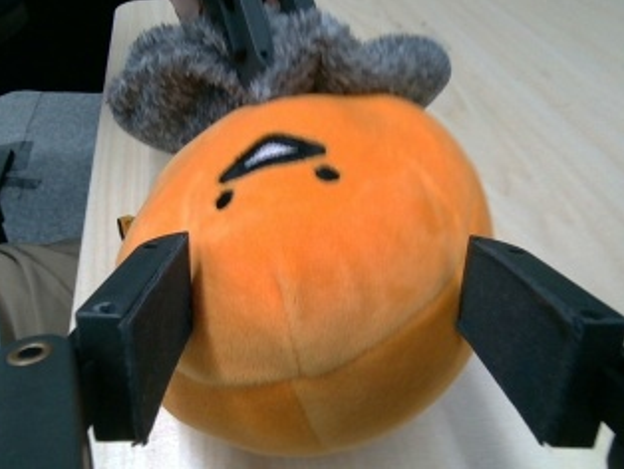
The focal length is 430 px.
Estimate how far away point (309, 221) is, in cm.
10.7
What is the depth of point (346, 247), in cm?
10.5
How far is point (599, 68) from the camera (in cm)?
34.9
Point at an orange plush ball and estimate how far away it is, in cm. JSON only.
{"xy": [320, 193], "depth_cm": 11.2}
